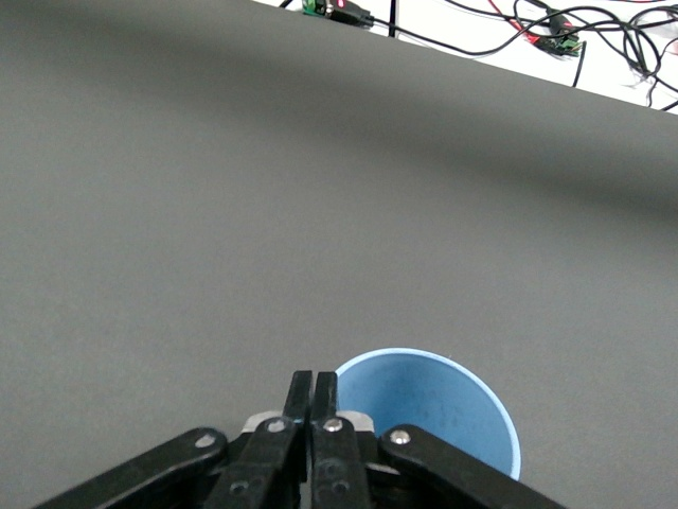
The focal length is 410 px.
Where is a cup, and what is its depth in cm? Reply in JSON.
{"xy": [398, 386], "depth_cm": 19.3}
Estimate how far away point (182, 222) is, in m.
0.310
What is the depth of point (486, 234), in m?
0.366
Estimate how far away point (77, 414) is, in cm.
23.1
